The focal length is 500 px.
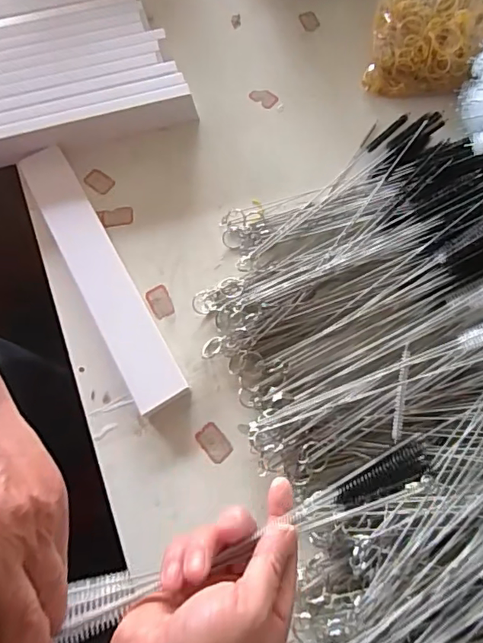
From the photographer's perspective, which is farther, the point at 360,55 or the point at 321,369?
the point at 360,55

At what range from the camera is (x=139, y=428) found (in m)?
0.530

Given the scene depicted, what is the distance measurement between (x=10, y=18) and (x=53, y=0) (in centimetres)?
6.0

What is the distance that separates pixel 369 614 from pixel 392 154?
1.469 feet

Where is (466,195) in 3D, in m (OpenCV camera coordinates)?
(0.234, -0.132, 0.481)

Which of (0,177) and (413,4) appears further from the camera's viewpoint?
(0,177)

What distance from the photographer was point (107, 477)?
52.4 cm

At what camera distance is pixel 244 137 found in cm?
60.4

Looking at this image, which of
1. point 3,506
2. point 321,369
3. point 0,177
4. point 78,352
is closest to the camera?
point 3,506

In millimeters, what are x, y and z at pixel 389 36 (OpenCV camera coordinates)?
(182, -353, 548)

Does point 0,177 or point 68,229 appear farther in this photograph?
point 0,177

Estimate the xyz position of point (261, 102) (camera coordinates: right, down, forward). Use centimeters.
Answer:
(2.6, -28.7, 61.0)

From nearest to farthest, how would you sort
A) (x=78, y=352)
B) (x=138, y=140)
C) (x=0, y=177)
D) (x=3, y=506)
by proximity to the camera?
(x=3, y=506), (x=78, y=352), (x=138, y=140), (x=0, y=177)

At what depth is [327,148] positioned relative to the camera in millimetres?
580

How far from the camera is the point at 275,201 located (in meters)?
0.567

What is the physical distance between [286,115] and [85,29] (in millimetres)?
277

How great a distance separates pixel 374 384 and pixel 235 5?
554 mm

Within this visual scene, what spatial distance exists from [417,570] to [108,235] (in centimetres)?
44.9

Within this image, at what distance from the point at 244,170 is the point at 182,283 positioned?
15.8 cm

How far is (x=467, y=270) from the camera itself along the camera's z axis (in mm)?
461

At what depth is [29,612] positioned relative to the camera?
0.912 ft

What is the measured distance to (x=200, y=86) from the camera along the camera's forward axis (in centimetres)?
63.4

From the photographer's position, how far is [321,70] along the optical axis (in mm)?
615
